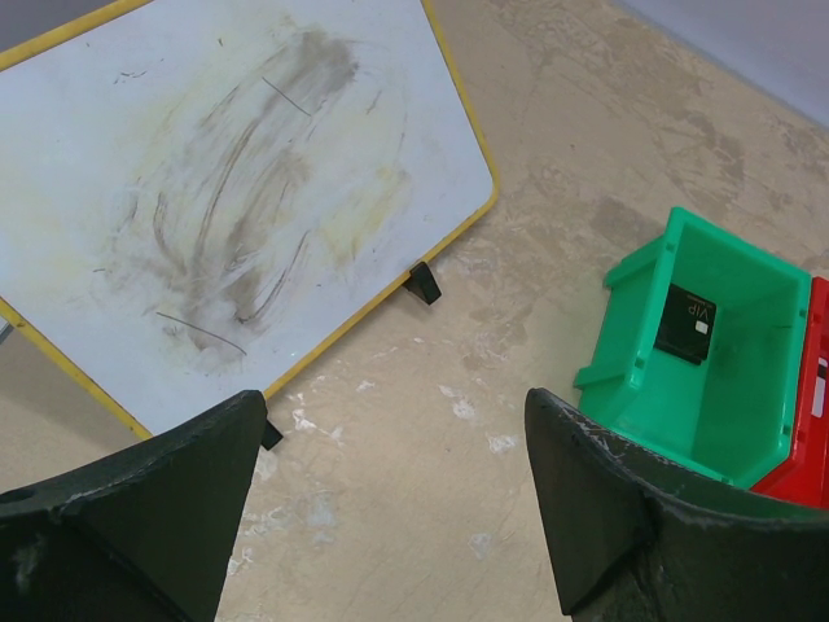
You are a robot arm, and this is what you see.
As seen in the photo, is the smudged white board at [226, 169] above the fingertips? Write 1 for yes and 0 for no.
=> 1
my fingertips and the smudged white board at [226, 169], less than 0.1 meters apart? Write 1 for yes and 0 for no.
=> 0
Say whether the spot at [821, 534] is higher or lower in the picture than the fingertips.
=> lower
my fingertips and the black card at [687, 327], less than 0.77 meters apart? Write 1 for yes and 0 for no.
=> 1
